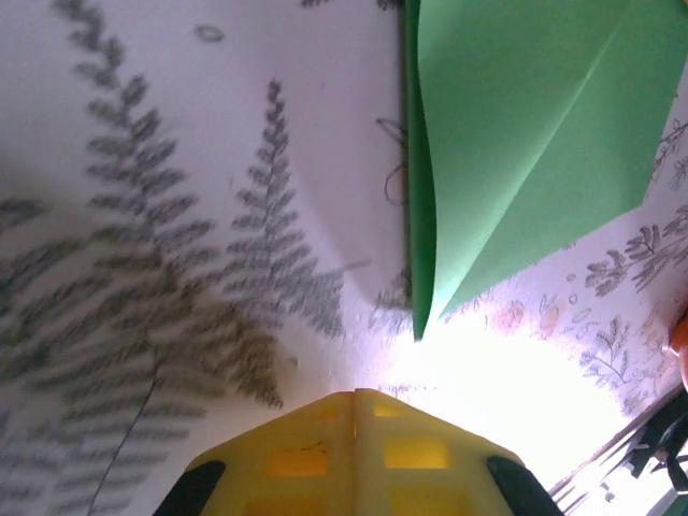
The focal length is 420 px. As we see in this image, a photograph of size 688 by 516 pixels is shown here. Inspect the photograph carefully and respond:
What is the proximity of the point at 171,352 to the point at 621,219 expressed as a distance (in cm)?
13.8

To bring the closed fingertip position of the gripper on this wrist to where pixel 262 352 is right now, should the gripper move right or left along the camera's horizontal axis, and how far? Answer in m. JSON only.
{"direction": "left", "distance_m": 0.017}

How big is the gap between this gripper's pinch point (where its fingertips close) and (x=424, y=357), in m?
0.024

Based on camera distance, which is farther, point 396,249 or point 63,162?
point 396,249

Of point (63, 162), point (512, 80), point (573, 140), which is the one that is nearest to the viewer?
point (63, 162)

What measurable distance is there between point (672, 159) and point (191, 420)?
16.0 cm

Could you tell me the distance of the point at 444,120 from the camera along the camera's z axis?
0.074 metres

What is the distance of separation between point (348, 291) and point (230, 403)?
1.21 inches

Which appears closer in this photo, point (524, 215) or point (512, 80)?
point (512, 80)

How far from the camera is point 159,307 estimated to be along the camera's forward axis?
0.206 ft

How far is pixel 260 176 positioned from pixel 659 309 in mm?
216

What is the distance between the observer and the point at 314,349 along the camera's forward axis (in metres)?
0.084

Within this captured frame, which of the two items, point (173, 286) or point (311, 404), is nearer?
point (173, 286)

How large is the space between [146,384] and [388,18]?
6.8 cm

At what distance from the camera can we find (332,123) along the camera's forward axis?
65 mm

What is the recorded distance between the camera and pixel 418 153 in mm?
75

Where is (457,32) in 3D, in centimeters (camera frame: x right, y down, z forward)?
(1.8, -3.7, 6.8)

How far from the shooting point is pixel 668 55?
0.106 m

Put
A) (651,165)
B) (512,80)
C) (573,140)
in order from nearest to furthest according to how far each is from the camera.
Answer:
(512,80) < (573,140) < (651,165)

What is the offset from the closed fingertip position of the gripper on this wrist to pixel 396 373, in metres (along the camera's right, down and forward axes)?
(0.010, -0.006, 0.009)

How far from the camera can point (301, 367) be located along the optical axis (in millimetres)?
84

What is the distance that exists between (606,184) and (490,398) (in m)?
0.076

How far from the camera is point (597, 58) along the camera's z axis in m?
0.090

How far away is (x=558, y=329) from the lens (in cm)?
14.5

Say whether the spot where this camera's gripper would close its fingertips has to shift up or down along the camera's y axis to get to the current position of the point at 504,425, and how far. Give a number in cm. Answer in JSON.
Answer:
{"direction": "down", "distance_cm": 2.8}

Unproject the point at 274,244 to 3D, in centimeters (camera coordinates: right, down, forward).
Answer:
(-1.2, -0.2, 6.9)

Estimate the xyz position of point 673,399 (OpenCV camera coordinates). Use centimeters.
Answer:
(25.1, 10.8, 31.9)
